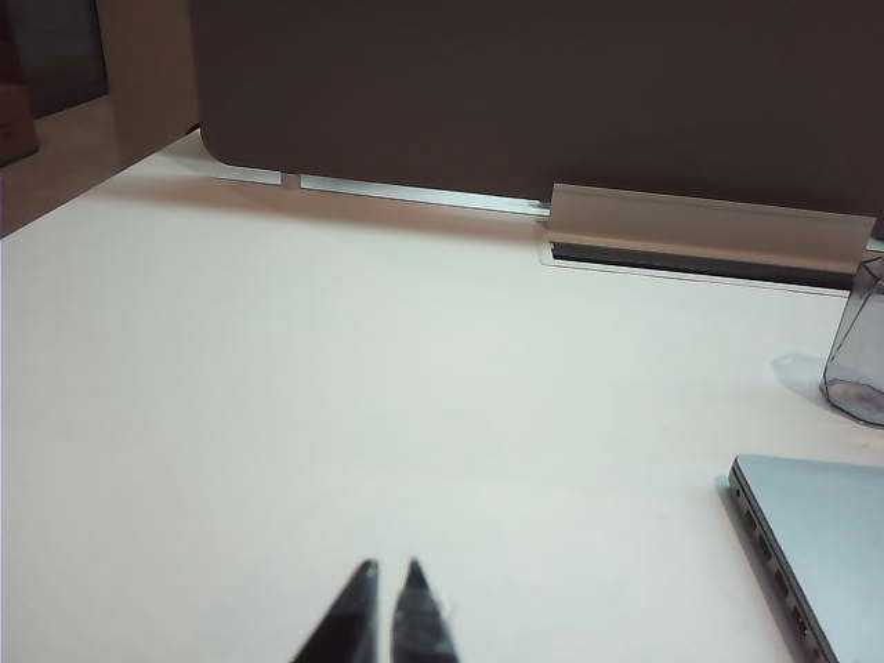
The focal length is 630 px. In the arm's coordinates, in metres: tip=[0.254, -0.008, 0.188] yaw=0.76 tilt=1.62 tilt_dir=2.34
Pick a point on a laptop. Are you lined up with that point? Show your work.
Laptop: pixel (811, 514)
Spot straight below the gripper: below the image
Offset right in the image ≈ 0.208 m
Offset up in the image ≈ 0.191 m
Image right, in the arm's axes = (cos(yaw), sin(yaw)) = (cos(0.76), sin(0.76)) = (0.725, 0.689)
Image up, in the arm's axes = (-sin(yaw), cos(yaw)) = (-0.689, 0.725)
Move = offset right * image right + offset up * image up = 0.208 * (0.725, 0.689) + 0.191 * (-0.689, 0.725) = (0.019, 0.282) m
Target = tip + move = (0.254, -0.008) + (0.019, 0.282) = (0.273, 0.274) m
Distance to move = sqrt(0.019^2 + 0.282^2) = 0.283 m
Lined up (within 0.02 m)? 0.283 >= 0.02, so no
